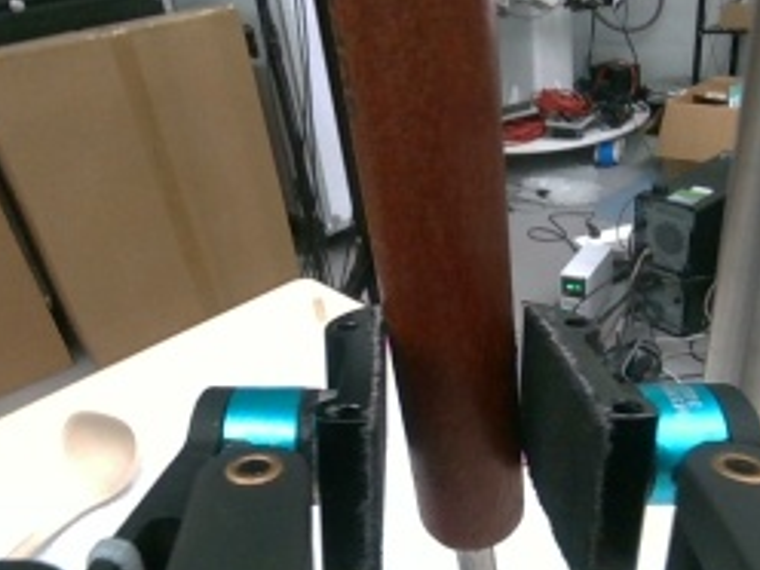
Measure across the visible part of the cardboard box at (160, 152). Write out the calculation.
True size ≈ 75.8 cm
Opposite edges: (21, 216), (258, 108)
Size in pixels = √((258 - 21)² + (216 - 108)²) = 260 px
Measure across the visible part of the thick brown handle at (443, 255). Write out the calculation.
True size ≈ 1.8 cm
Opposite edges: (374, 261), (505, 250)
Size in pixels = √((505 - 374)² + (261 - 250)²) = 131 px
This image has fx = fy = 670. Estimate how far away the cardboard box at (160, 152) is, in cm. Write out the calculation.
Distance from the camera = focal length · true size / size in pixels = 670 · 75.8 / 260 = 195.3 cm
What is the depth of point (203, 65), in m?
1.928
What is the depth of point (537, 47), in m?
3.000
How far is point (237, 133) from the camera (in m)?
2.059
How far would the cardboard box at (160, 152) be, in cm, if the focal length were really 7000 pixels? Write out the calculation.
Distance from the camera = focal length · true size / size in pixels = 7000 · 75.8 / 260 = 2040.8 cm
